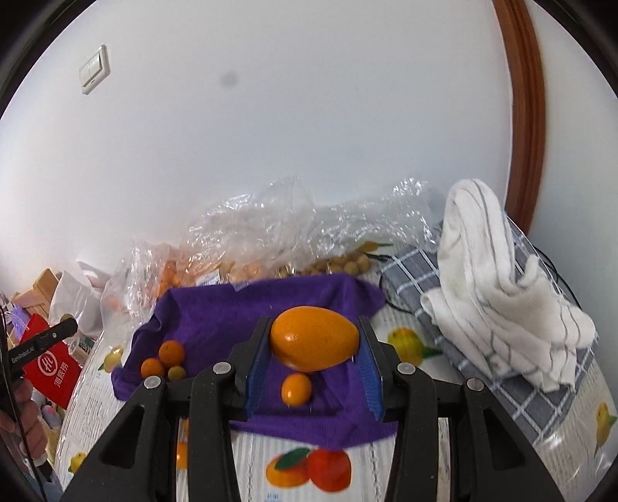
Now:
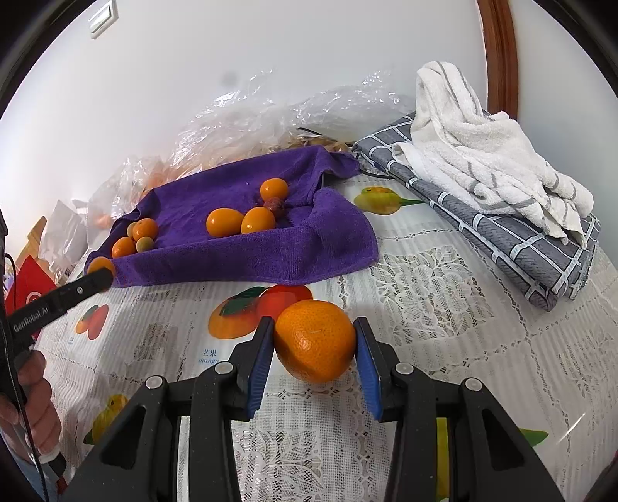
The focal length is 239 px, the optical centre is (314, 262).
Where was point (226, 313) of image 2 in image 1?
[281, 467]
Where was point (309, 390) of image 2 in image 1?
out of view
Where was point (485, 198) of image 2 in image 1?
[498, 367]
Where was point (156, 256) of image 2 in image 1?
hidden
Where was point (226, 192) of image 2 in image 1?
[250, 314]
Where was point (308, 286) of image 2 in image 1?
[346, 451]
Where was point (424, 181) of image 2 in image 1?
[448, 342]
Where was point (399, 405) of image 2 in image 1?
on the gripper
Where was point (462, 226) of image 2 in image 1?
hidden
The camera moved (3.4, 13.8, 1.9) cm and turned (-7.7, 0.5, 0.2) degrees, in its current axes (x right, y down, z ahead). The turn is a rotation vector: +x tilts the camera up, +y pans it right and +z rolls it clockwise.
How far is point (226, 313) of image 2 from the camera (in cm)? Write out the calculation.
In image 1: (281, 467)
Lens distortion: too large to triangulate
Depth ≈ 17.2 cm
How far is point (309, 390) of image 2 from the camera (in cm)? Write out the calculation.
In image 1: out of view, so can't triangulate
Depth ≈ 12.1 cm
